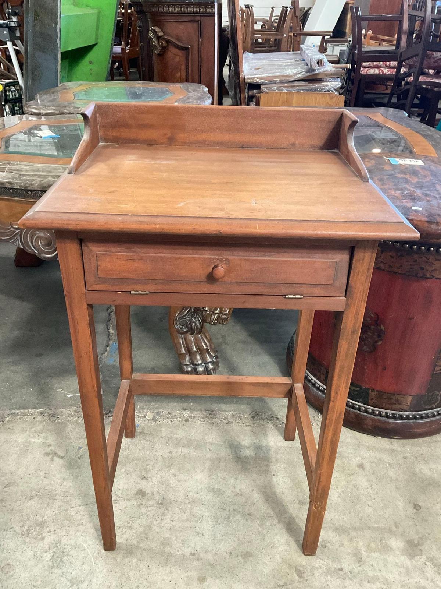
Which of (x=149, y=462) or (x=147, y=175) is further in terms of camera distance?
(x=149, y=462)

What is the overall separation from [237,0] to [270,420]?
286 cm

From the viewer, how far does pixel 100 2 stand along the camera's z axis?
11.2ft

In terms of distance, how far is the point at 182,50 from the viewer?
2.99 m

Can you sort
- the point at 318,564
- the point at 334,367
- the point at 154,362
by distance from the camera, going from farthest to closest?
the point at 154,362, the point at 318,564, the point at 334,367

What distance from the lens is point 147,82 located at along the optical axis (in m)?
2.70

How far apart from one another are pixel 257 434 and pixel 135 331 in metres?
0.89

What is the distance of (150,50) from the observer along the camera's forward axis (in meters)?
3.52

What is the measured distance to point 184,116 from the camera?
120 cm

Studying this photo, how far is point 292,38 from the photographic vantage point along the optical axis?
19.7ft

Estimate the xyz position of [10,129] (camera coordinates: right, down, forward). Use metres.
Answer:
(-0.85, -0.67, 1.85)

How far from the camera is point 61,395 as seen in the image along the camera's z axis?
189 cm

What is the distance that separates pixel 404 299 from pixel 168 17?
7.90ft

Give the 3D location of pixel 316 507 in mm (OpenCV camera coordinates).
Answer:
(261, 578, 1240)

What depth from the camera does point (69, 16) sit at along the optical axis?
117 inches

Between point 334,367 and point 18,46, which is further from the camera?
point 18,46

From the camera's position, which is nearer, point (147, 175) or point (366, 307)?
point (147, 175)

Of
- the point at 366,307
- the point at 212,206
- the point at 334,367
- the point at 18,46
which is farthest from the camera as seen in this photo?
the point at 18,46

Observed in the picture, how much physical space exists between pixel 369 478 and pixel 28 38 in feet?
9.43

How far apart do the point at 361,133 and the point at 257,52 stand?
516 centimetres

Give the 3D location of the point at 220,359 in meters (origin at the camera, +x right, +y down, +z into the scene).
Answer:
(0.00, 0.30, 2.13)

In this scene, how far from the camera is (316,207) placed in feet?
2.96

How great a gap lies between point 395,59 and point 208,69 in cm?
319
